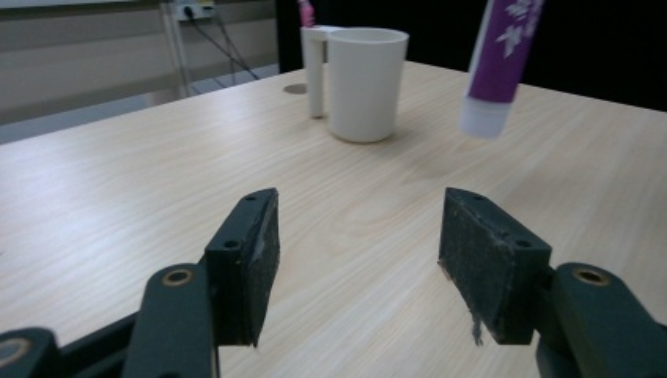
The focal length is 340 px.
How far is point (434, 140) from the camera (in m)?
0.353
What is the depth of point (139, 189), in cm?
27.5
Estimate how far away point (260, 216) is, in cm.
8.5
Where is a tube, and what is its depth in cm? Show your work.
Location: (510, 19)
Edges: (472, 57), (522, 72)
Apparent size = sqrt((522 - 472)**2 + (72 - 57)**2) = 52 px
Physical size ~ 2.9 cm
Depth = focal length * physical size / apparent size = 340 * 2.9 / 52 = 19.0 cm
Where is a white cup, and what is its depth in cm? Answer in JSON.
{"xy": [364, 49], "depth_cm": 29.0}
